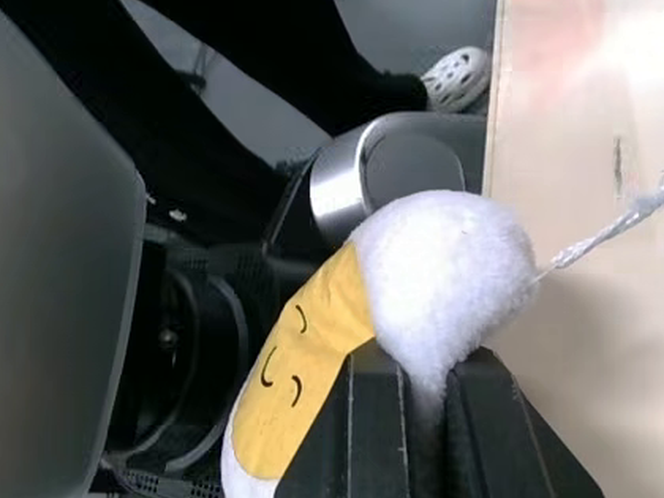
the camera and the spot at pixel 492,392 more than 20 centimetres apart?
no
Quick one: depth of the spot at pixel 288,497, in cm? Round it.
7 centimetres
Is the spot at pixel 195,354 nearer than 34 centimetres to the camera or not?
yes
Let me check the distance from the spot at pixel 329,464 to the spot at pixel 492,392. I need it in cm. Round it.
2 centimetres
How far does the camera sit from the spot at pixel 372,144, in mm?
313 millimetres
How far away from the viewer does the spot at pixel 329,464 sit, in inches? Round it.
3 inches
